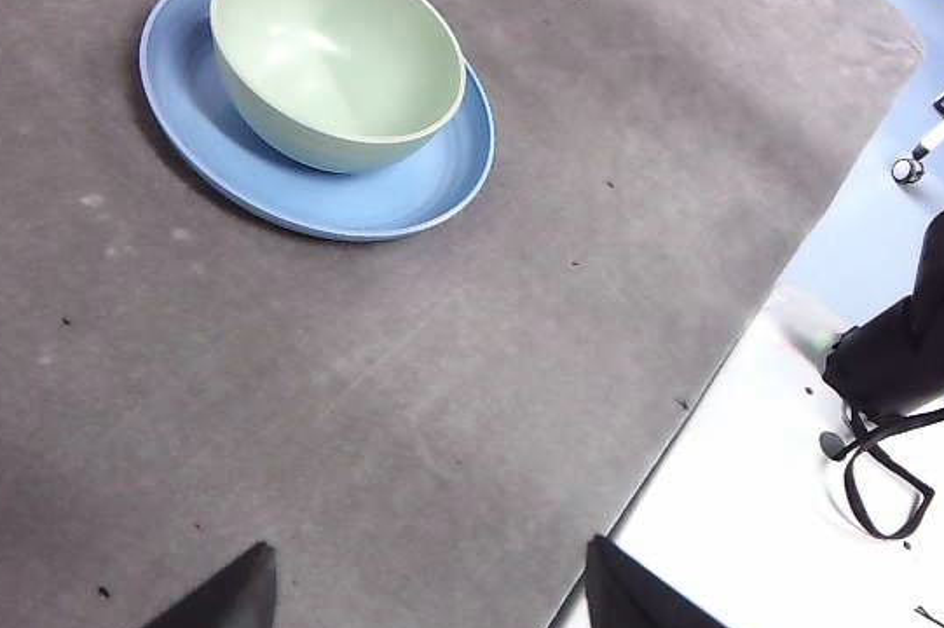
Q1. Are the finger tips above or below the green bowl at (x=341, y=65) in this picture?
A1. below

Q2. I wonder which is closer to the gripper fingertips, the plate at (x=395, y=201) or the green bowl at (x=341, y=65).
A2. the plate

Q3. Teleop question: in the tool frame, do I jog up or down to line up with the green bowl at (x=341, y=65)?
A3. up

